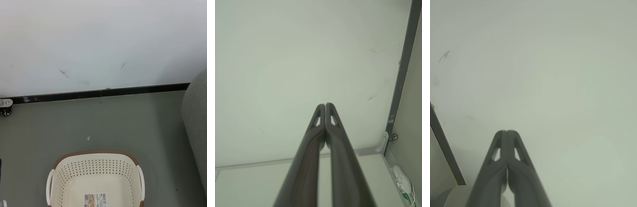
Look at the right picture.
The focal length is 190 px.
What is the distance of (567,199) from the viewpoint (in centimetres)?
97.9

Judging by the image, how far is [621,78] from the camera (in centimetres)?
65.4

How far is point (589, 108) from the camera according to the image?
28.14 inches

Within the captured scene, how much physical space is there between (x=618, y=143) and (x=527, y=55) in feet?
1.633

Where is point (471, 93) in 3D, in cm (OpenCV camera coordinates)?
(-22.8, -3.5, 69.3)

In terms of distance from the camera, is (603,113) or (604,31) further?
(603,113)

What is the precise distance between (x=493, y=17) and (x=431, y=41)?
0.222 metres

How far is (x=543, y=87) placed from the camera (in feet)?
2.220

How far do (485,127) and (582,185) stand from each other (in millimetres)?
532

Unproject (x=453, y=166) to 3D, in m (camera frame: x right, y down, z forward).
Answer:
(-0.387, 0.307, 0.888)

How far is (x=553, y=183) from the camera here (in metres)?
0.922

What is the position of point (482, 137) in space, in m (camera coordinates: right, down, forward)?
(-0.217, 0.146, 0.796)

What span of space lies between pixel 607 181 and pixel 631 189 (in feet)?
0.403

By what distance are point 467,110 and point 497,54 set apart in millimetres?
257

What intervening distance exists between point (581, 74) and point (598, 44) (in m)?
0.100

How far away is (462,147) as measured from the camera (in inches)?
32.63

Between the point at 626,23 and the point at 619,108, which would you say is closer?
the point at 626,23

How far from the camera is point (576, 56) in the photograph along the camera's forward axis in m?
0.624

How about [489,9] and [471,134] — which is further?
[471,134]

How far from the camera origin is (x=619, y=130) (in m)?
0.756

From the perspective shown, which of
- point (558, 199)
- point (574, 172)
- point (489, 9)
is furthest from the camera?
point (558, 199)

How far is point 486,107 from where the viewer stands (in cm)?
72.2

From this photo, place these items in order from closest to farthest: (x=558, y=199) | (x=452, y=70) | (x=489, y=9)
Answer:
(x=489, y=9), (x=452, y=70), (x=558, y=199)
